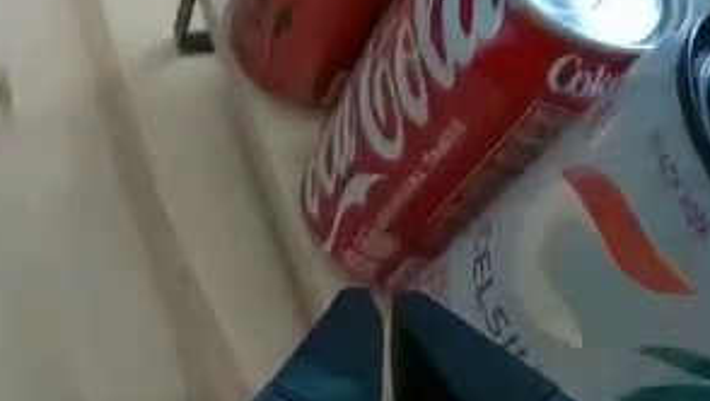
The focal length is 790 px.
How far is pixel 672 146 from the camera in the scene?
0.439 ft

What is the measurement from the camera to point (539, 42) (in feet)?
0.535

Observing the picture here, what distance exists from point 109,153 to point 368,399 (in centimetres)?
25.0

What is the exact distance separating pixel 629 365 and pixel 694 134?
0.047 meters

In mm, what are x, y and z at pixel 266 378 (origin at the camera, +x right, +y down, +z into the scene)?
(-32, 63, 280)

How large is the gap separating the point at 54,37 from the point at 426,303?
0.268m

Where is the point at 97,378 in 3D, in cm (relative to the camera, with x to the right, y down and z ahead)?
(-8.6, 5.9, 26.0)

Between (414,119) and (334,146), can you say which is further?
(334,146)

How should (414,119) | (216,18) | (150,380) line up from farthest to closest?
(216,18) > (150,380) > (414,119)

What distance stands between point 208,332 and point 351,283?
6.1cm

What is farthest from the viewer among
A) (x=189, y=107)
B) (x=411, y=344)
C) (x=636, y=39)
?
(x=189, y=107)

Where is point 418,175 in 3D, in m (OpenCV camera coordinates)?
(0.016, -0.006, 0.201)

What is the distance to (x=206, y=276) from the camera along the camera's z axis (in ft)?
0.955

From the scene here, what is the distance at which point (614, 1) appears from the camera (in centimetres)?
17.1

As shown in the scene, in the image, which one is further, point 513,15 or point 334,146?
point 334,146

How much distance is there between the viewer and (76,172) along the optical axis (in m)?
0.293

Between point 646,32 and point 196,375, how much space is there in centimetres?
18.3

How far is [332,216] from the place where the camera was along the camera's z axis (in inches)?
9.39

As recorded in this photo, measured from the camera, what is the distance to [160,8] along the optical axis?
1.129ft

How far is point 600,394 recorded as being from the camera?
0.155 meters

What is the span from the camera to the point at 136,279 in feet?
0.922

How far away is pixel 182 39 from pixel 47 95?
0.204 feet

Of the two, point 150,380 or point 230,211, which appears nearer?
point 150,380
